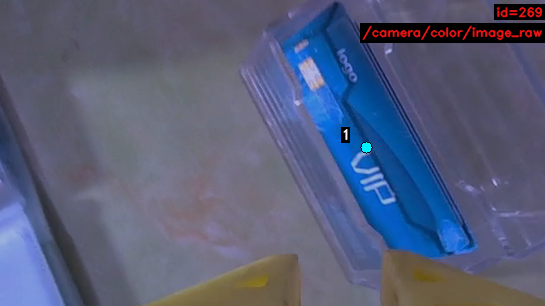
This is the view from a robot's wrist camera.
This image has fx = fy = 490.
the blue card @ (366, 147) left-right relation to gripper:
right
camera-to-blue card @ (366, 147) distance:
172 millimeters
